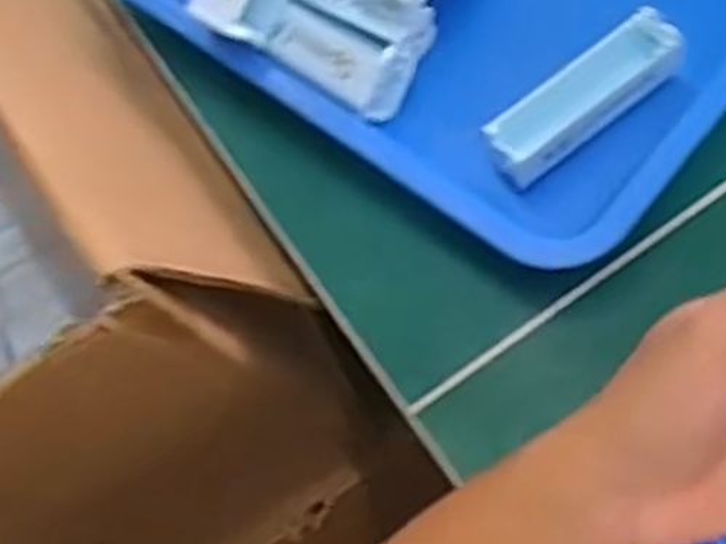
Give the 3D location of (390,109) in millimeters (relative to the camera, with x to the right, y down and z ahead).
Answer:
(17, -80, 505)

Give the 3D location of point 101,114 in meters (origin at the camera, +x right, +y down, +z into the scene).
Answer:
(-0.107, -0.068, 0.470)

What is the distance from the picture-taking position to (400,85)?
0.506m

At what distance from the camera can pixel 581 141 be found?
47.0cm

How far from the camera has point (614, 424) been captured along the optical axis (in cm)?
30.8

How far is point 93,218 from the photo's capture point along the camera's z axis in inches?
15.21

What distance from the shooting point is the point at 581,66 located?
0.463 meters

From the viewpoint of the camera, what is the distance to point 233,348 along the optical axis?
0.447 metres

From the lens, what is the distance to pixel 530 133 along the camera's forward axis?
45.6 cm

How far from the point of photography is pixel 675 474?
1.008 ft

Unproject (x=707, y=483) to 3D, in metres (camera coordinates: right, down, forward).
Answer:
(0.113, 0.070, 0.313)

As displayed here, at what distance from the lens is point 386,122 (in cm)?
50.1
